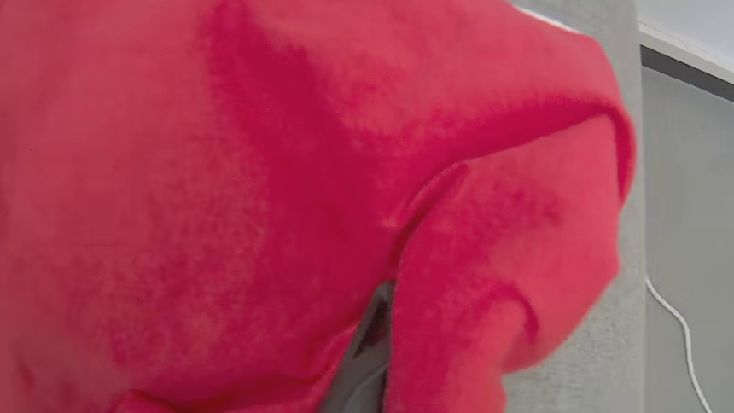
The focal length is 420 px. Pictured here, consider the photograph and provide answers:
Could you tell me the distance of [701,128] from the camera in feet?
2.147

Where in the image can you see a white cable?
[690, 369]

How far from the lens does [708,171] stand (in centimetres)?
63.8

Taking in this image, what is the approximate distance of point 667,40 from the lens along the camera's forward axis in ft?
2.019

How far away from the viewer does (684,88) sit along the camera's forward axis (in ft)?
2.197

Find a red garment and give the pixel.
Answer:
[170,182]

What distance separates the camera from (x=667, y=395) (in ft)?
1.788
